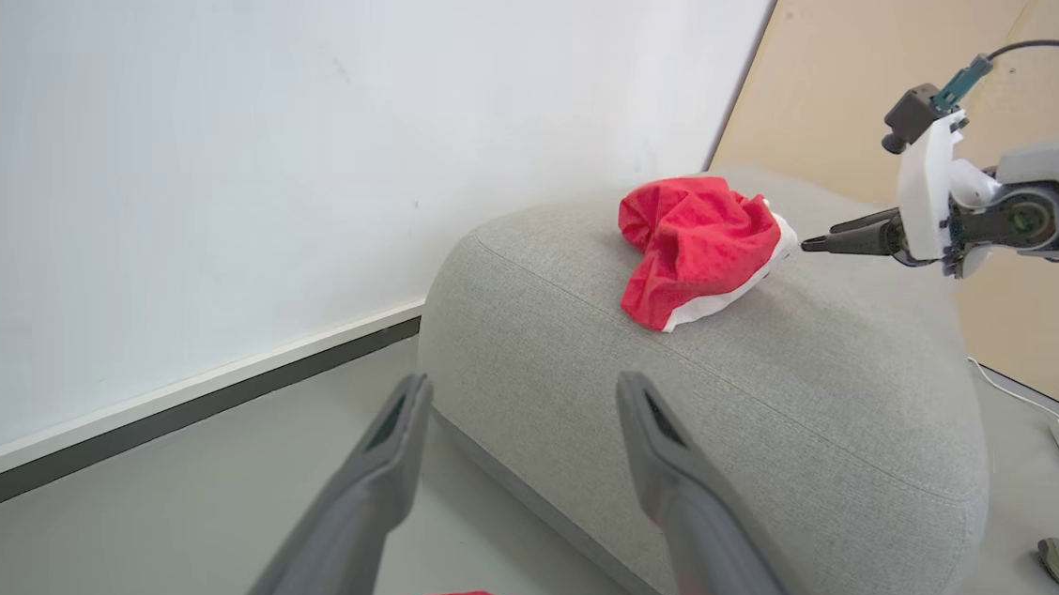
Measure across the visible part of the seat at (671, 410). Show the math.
Real span ≈ 54.2 cm
Edges: (418, 342), (988, 495)
Span in the image = sqrt((988 - 418)^2 + (495 - 342)^2) = 590 px
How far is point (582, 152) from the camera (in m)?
0.998
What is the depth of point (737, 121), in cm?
138.5
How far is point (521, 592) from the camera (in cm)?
51.8
